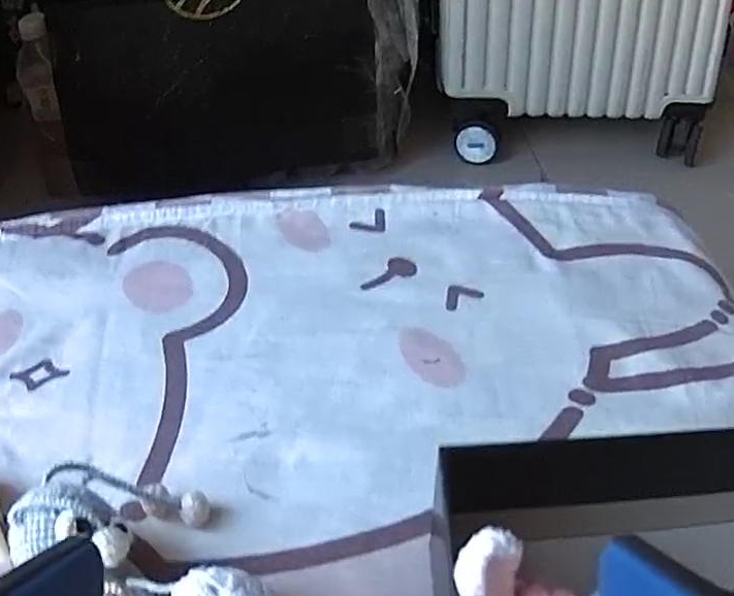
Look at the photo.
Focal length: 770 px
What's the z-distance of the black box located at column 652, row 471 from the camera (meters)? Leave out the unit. 0.297
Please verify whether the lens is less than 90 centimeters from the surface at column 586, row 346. Yes.
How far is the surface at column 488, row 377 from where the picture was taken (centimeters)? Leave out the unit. 40.2
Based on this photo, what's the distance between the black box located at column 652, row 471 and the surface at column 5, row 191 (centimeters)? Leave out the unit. 80.1
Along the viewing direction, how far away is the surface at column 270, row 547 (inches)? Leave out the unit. 12.8
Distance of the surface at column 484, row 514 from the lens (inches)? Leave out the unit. 12.0
